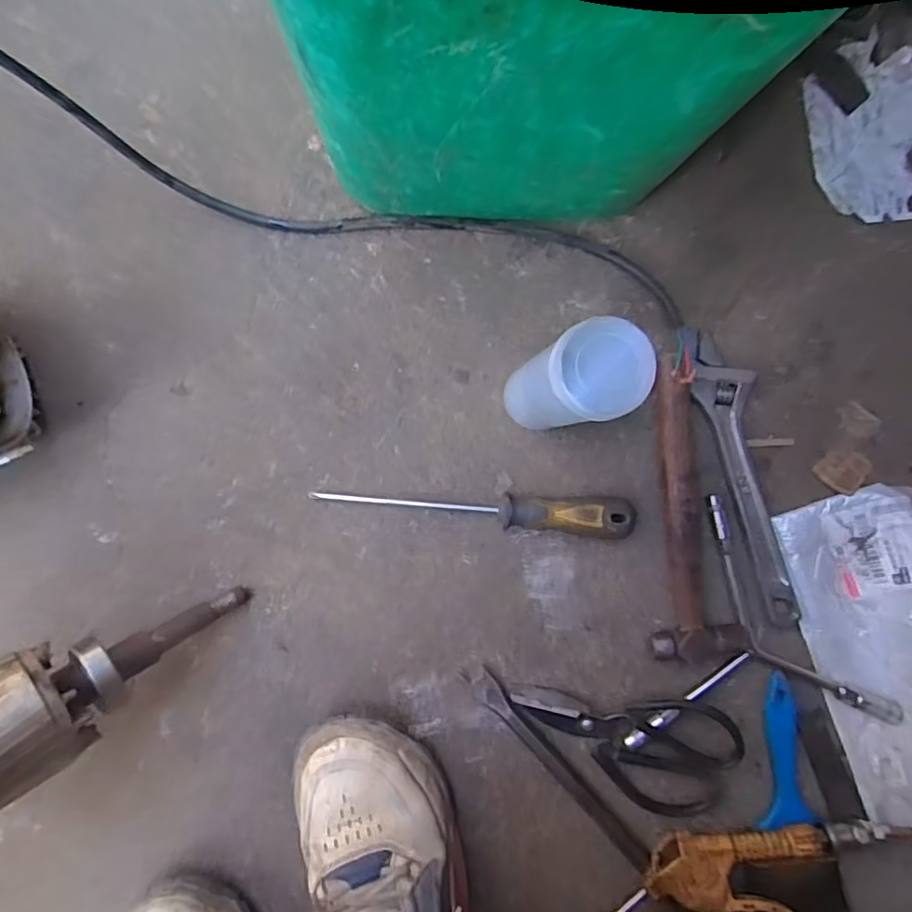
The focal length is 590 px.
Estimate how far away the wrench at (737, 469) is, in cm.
48.4
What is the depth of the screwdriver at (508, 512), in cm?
45.5
